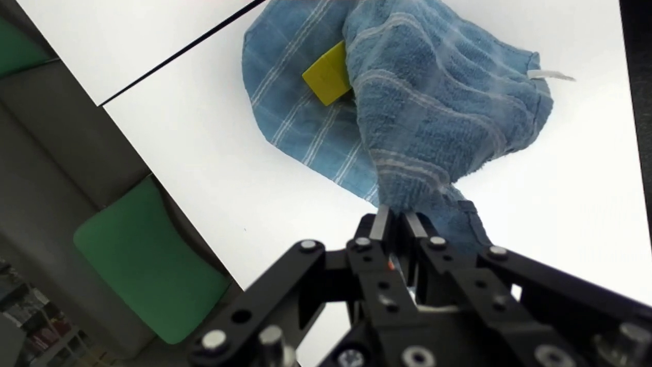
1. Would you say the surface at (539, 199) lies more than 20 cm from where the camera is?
yes
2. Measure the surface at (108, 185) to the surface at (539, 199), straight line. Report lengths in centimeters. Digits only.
138.8
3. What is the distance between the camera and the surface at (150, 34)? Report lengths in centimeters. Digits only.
53.2
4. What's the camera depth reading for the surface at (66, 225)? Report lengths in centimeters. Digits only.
141.5
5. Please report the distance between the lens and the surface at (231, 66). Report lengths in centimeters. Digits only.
51.7
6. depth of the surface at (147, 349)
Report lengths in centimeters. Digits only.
155.1
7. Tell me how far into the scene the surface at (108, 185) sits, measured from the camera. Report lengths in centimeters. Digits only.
131.7
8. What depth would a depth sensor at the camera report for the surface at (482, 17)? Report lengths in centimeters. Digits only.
38.9
